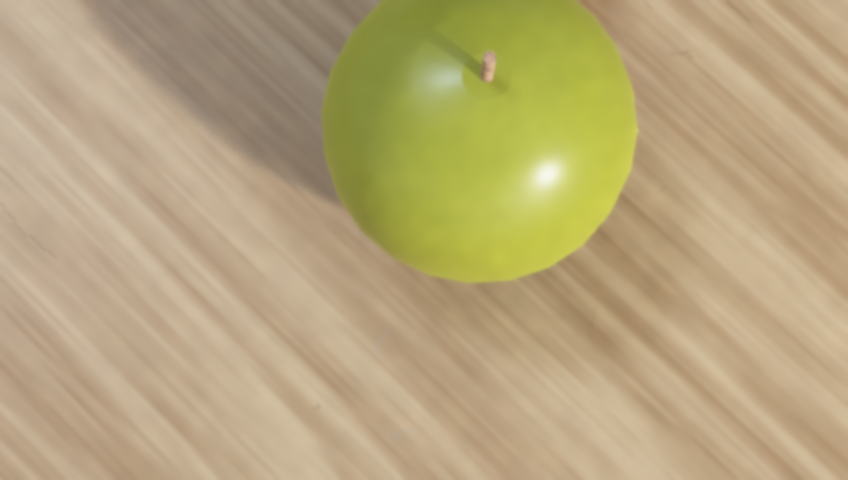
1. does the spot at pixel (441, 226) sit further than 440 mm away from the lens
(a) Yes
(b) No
b
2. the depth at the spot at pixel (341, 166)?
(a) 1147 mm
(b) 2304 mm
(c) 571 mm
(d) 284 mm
d
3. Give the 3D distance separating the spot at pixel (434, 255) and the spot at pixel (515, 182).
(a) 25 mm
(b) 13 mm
a
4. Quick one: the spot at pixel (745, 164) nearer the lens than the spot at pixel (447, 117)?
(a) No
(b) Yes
a
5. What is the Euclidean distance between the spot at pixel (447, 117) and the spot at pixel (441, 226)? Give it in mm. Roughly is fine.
22 mm
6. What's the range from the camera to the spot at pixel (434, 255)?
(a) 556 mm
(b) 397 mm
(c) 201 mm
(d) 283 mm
d
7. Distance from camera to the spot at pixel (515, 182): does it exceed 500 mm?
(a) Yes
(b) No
b
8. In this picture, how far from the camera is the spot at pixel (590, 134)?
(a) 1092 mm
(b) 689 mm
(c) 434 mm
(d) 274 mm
d
